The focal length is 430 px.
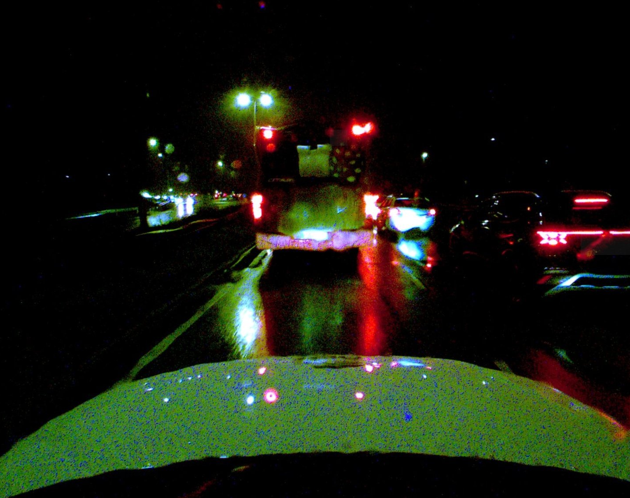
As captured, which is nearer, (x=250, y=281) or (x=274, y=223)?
(x=250, y=281)

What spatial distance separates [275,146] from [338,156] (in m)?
1.33

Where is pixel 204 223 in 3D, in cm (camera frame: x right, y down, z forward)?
(-367, -83, 1432)

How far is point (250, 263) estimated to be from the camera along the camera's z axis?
386 inches

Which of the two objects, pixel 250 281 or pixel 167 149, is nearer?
pixel 250 281

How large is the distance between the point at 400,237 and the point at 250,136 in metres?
8.22

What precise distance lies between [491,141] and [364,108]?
15597mm

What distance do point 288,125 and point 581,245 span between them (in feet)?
19.0

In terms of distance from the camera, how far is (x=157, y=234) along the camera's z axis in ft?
32.2

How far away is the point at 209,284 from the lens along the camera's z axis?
7.61 meters

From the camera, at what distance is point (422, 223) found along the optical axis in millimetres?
15266

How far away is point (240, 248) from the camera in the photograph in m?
11.9

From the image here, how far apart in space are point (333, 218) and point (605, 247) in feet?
16.2

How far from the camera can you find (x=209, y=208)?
18963mm

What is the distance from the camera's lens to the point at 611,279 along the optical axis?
5033mm

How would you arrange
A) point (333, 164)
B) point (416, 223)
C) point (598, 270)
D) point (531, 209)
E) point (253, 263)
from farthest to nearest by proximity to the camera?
point (416, 223), point (253, 263), point (333, 164), point (531, 209), point (598, 270)

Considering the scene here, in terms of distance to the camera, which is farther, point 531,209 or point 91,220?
point 91,220

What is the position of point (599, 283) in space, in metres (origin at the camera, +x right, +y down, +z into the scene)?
(3.35, 0.40, 5.06)

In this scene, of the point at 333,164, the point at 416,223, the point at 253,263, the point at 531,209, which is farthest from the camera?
the point at 416,223

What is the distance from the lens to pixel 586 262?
5.13 meters

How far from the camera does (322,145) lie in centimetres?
869

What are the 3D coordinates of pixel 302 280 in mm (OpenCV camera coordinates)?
(-231, 578, 8166)

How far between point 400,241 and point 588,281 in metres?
10.4
